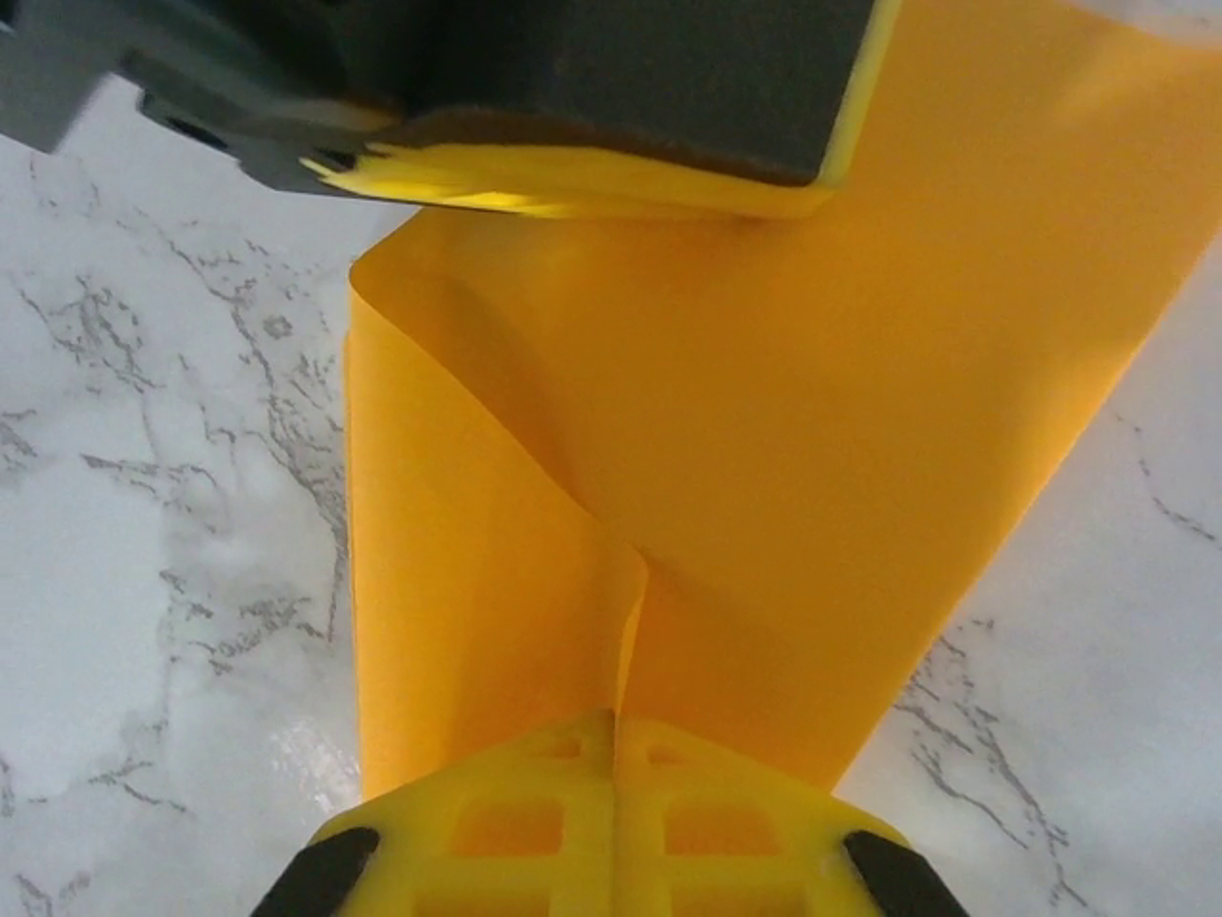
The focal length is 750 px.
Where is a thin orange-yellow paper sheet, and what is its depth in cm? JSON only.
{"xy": [690, 476], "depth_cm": 10.2}
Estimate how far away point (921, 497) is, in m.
0.095
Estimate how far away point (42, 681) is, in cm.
12.0
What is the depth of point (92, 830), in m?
0.112
